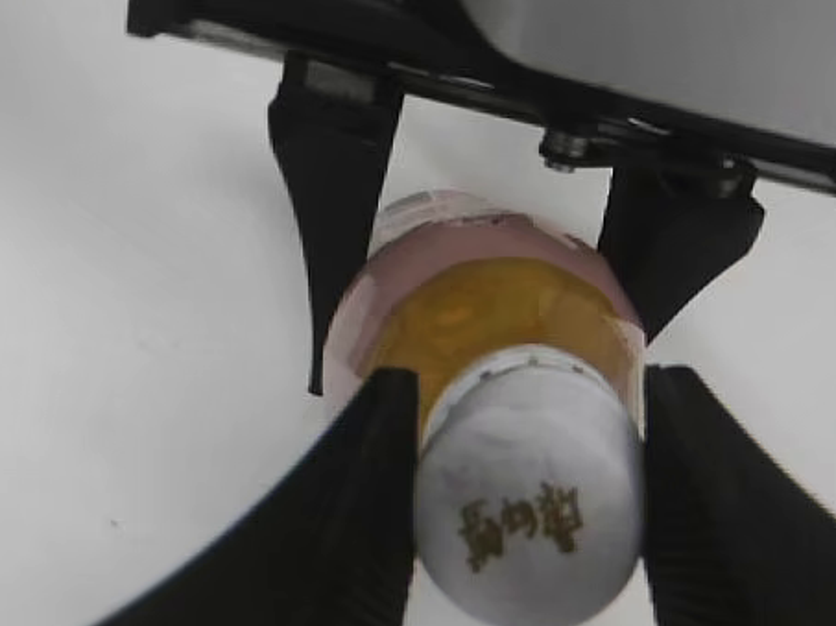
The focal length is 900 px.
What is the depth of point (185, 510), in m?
0.29
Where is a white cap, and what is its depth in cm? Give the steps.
Location: (528, 479)
Endpoints: (416, 488), (641, 488)
Apparent size = 641 - 416 = 225 px
Physical size ≈ 2.7 cm
Distance from the camera = focal length · physical size / apparent size = 900 · 2.7 / 225 = 10.8 cm
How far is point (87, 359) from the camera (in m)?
0.28
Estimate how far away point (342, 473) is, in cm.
9.1
